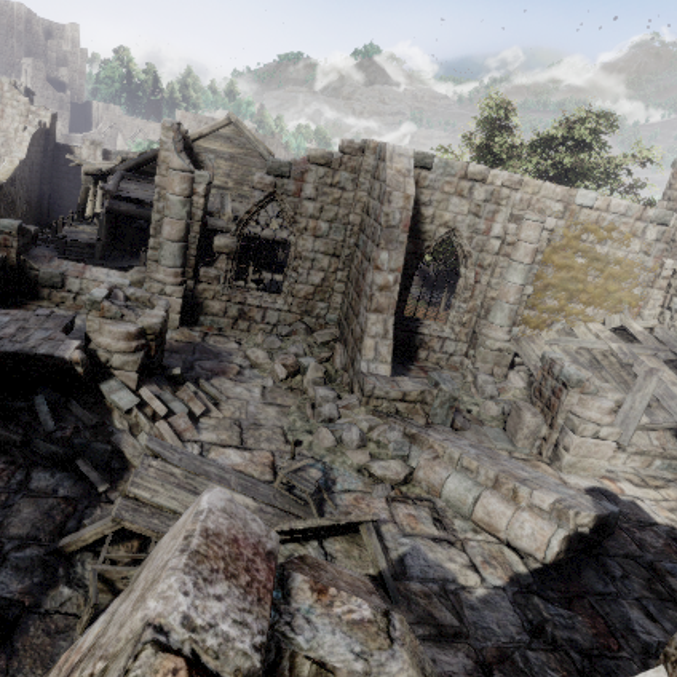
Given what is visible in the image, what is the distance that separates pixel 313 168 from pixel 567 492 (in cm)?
989

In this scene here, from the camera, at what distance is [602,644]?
7221 mm

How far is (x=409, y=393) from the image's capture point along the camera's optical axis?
36.5 ft

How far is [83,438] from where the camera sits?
8155 mm

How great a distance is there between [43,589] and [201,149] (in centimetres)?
1888

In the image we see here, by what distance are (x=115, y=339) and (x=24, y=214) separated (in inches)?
1128

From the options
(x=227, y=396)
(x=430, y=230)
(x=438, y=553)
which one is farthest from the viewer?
(x=430, y=230)

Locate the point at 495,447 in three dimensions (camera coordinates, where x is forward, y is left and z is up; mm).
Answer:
(11869, -3510, -2454)

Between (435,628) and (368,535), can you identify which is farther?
(368,535)

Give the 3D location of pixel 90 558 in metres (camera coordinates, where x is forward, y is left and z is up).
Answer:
(6.33, 3.14, -2.76)

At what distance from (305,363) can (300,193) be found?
15.9 ft

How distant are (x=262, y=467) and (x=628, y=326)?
42.5 feet

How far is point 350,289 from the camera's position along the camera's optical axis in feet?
46.4

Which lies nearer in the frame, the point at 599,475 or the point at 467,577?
the point at 467,577

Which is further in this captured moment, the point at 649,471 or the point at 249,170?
the point at 249,170

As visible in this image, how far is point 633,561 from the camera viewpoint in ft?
30.0

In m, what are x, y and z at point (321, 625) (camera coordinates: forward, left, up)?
(1.48, 0.05, -0.82)

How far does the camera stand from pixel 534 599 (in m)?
7.69

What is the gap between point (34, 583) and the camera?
5.79 m

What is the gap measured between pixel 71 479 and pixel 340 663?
7.42 m

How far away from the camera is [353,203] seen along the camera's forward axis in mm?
14225

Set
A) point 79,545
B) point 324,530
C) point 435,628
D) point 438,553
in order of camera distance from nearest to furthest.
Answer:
point 79,545 < point 435,628 < point 324,530 < point 438,553

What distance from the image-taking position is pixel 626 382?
14.2 meters
